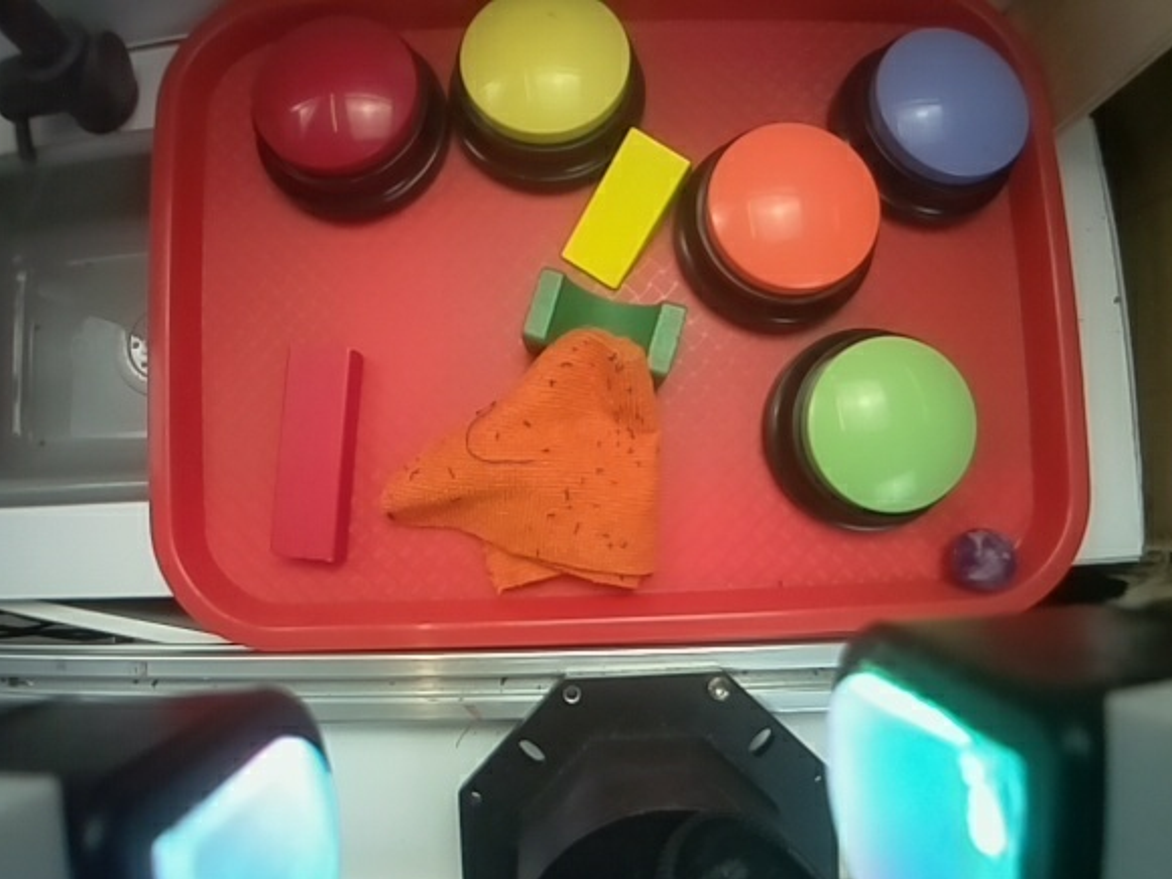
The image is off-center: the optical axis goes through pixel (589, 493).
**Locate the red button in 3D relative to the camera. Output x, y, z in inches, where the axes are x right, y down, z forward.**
(-3.9, -6.3, 10.3)

